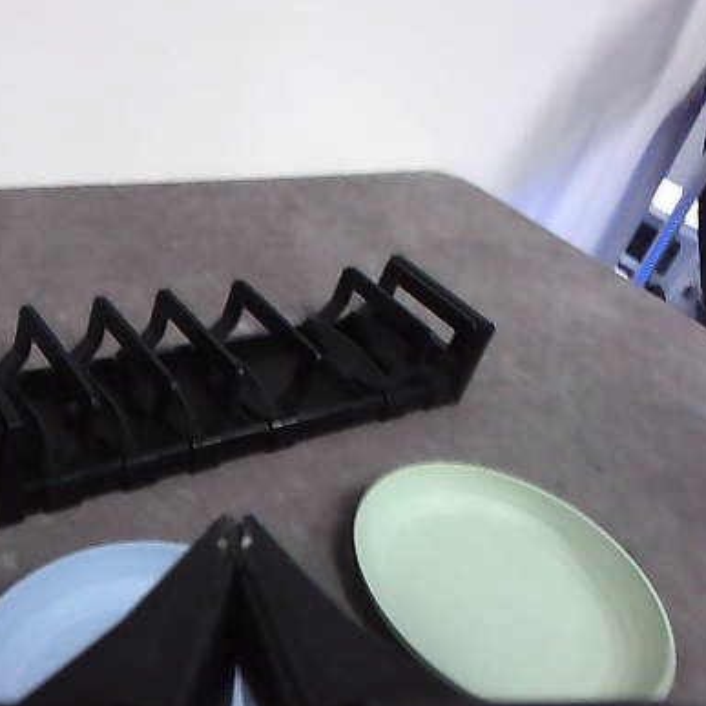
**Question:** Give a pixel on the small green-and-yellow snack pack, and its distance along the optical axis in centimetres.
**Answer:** I can't tell, because I don't see any small green-and-yellow snack pack.

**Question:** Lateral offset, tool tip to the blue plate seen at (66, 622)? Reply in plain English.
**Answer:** Something like 9 cm left.

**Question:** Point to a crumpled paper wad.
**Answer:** I don't see any crumpled paper wad in this image.

